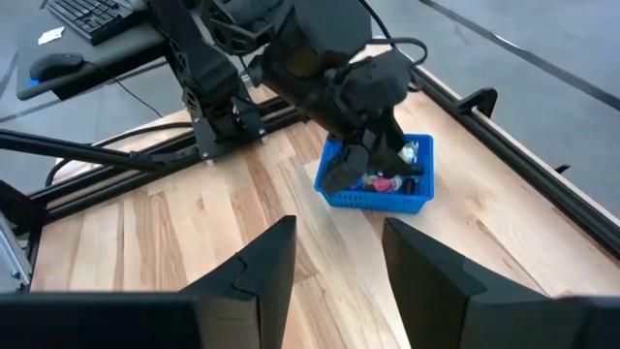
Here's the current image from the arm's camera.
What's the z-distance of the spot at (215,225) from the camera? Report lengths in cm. 47.9 centimetres
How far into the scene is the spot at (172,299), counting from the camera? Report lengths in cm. 3.4 centimetres
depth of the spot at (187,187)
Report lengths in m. 0.535 metres
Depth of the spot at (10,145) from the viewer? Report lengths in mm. 425 millimetres
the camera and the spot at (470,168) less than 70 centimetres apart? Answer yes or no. yes
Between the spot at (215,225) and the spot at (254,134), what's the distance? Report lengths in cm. 17.7 centimetres
